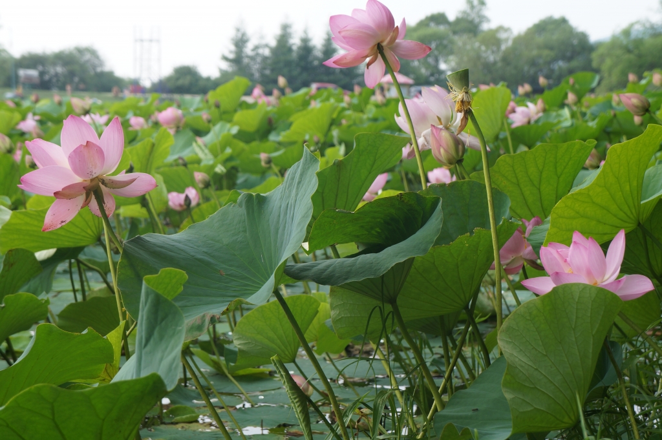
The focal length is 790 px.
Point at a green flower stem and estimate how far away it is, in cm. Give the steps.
Position in the image: (492, 225)
Edges: (472, 114), (498, 330)
Apparent size = √((498 - 472)² + (330 - 114)²) = 218 px
Actual size ≈ 31.8 cm
Distance from the camera = focal length × actual size / apparent size = 790 × 31.8 / 218 = 115.2 cm
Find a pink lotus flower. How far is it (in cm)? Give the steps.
Position in the image: (81, 170)
Edges: (19, 185), (150, 176)
Apparent size = √((150 - 19)² + (185 - 176)²) = 131 px
Actual size ≈ 21.1 cm
Distance from the camera = focal length × actual size / apparent size = 790 × 21.1 / 131 = 127.2 cm
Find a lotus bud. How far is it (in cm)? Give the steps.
Position in the image: (446, 146)
Edges: (432, 125), (456, 163)
Apparent size = √((456 - 432)² + (163 - 125)²) = 45 px
Actual size ≈ 7.7 cm
Distance from the camera = focal length × actual size / apparent size = 790 × 7.7 / 45 = 135.2 cm
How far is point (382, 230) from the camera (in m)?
1.25
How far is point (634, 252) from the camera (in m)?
1.35
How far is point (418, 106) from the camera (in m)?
1.47
